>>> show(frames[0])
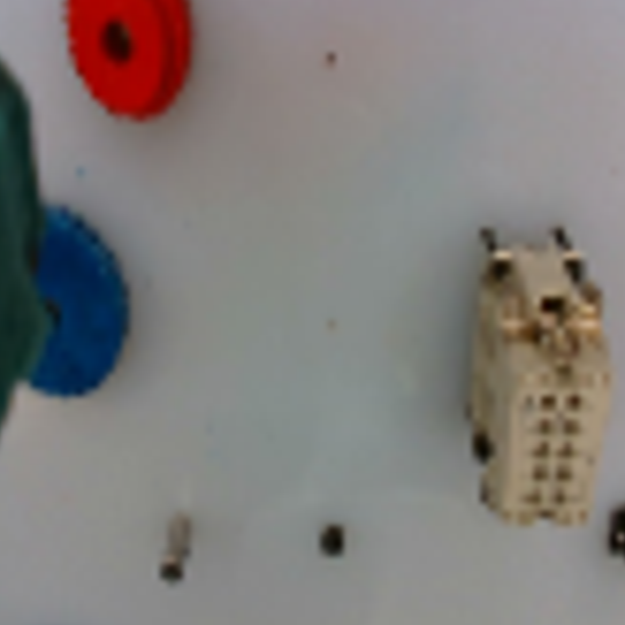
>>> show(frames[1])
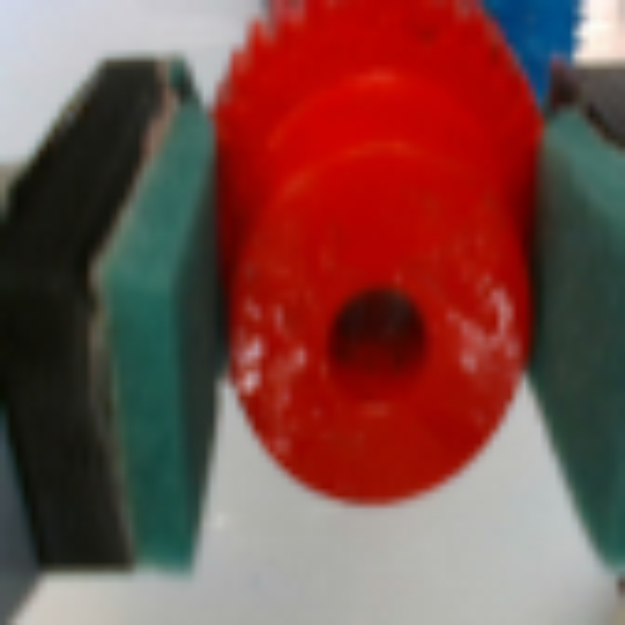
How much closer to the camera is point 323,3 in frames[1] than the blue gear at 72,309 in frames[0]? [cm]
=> 18.6 cm
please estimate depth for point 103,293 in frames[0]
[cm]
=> 27.9 cm
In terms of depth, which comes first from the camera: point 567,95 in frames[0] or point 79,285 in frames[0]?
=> Point 567,95 in frames[0]
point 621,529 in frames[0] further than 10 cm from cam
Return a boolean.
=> True
